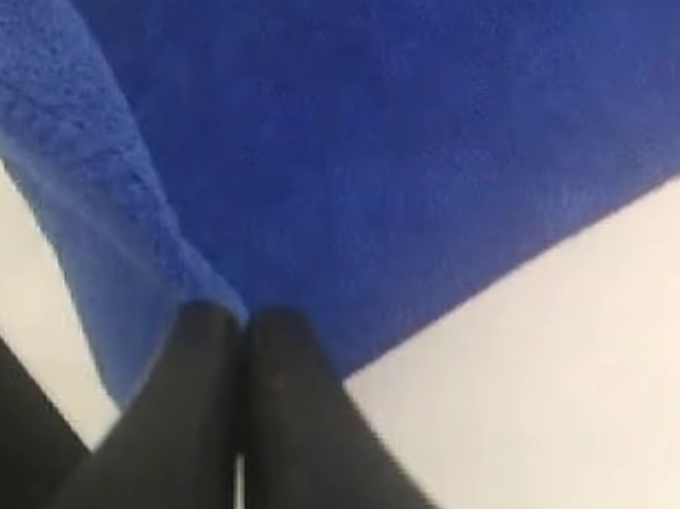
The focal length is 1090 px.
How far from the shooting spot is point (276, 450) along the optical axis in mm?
91

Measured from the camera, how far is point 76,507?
0.262 ft

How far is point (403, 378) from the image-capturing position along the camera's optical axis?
1.191 feet

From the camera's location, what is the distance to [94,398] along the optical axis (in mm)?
367

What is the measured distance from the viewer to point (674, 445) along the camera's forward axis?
36.0 centimetres

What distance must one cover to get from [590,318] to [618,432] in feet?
0.114

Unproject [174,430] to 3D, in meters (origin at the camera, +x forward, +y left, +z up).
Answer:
(0.091, 0.013, -0.014)

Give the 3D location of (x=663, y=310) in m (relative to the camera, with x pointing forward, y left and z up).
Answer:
(0.362, -0.101, -0.016)

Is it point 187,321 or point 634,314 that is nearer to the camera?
point 187,321

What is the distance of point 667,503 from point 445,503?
2.61 inches

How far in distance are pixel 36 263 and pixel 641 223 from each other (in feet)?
0.650

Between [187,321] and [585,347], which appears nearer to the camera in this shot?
[187,321]

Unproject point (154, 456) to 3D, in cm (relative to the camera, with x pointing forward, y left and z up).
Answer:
(8.6, 1.4, -1.5)

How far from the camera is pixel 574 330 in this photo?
1.193ft

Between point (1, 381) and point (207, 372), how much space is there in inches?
12.09

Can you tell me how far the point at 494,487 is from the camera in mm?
358

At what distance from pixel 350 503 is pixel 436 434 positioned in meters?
0.280

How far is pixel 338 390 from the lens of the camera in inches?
3.85

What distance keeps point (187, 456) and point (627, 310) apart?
0.294m

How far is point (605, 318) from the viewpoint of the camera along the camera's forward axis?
36.3 cm
